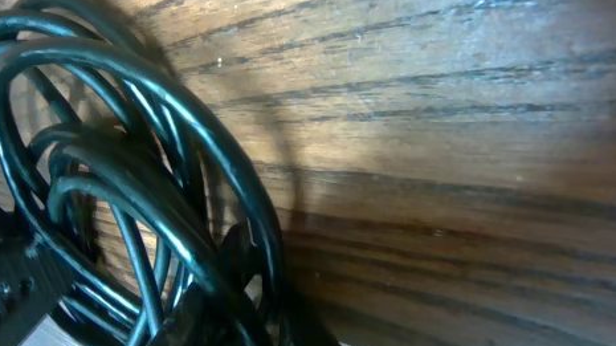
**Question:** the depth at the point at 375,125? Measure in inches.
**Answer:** Roughly 2.8 inches

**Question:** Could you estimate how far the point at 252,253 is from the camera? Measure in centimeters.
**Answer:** Roughly 8.9 centimeters

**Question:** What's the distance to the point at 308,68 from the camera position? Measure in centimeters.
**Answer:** Roughly 7.3 centimeters

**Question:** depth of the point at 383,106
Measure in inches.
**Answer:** Roughly 2.7 inches

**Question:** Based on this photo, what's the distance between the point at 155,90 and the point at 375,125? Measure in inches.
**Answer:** Roughly 1.6 inches

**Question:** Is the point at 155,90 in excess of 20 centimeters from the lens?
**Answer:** Nope

